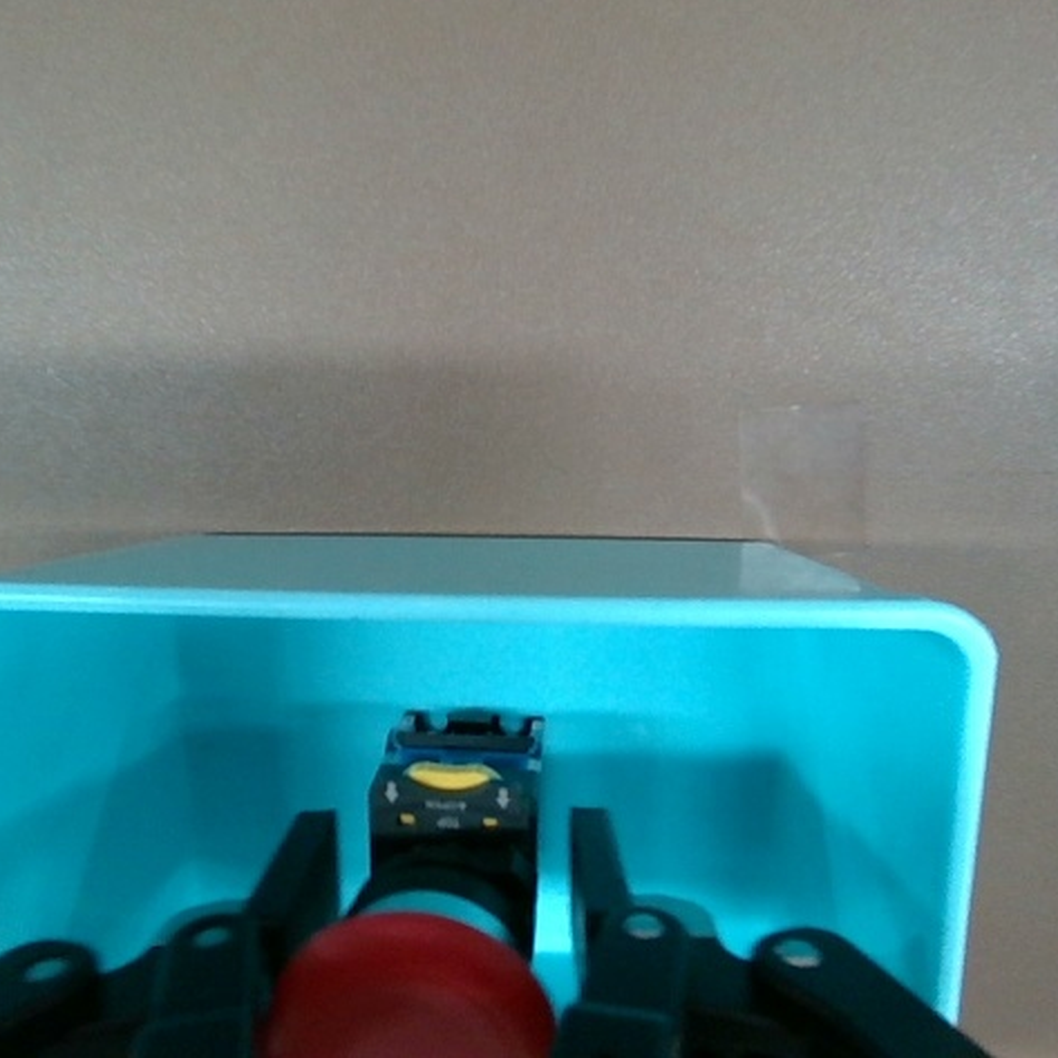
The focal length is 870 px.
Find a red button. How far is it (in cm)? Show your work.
Pixel: (412, 996)
Endpoints: (278, 984), (537, 984)
Apparent size = 537 - 278 = 259 px
Actual size ~ 3.4 cm
Depth = focal length * actual size / apparent size = 870 * 3.4 / 259 = 11.4 cm
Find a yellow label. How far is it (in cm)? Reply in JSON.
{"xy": [444, 779], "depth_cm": 14.9}
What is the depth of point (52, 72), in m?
0.173
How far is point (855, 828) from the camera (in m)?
0.143
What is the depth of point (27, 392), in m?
0.185
